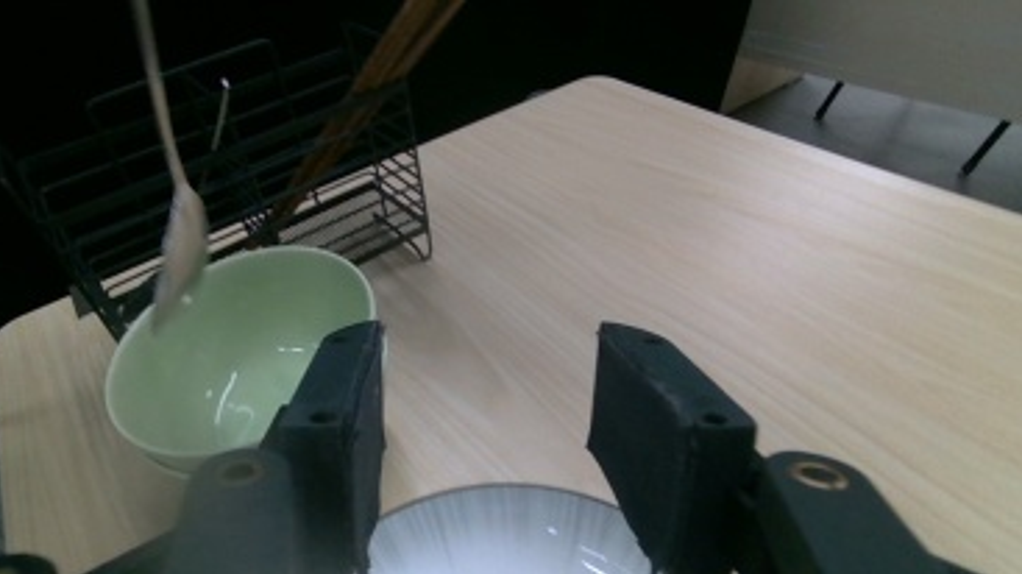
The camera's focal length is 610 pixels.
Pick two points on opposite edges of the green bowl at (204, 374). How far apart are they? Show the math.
True span ≈ 12.0 cm
Opposite edges: (139, 446), (319, 248)
Span in the image = √((319 - 139)² + (446 - 248)²) = 268 px
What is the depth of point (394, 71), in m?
0.325
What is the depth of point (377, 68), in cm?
31.8
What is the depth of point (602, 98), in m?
0.583
